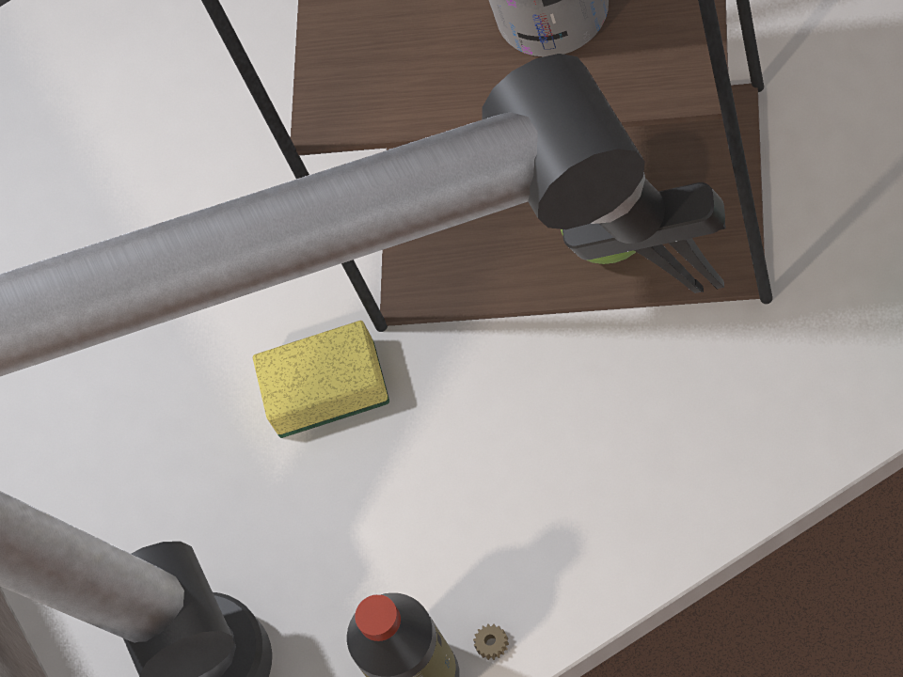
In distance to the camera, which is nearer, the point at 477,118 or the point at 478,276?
the point at 477,118

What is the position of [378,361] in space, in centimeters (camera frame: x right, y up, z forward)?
(-5.8, -1.8, 195.3)

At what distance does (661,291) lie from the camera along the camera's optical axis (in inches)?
75.84

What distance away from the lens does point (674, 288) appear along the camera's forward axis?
75.81 inches

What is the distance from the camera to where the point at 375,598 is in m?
1.719

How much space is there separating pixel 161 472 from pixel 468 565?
26.9 centimetres

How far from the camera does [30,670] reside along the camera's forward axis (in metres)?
2.004

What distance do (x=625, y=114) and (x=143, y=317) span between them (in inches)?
17.10

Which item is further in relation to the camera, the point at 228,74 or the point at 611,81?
the point at 228,74

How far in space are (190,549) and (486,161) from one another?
47.6 centimetres

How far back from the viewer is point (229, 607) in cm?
185.4

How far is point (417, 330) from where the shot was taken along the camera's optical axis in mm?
1964

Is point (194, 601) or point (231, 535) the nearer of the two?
point (194, 601)

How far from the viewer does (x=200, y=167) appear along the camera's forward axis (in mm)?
2075

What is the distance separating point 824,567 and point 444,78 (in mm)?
1120

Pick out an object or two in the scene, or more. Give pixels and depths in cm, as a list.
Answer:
- sponge (320, 379): 191.9 cm
- bottle (398, 639): 172.4 cm

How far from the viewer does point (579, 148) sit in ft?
4.738

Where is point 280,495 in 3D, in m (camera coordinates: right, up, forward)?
(-0.134, -0.124, 1.925)
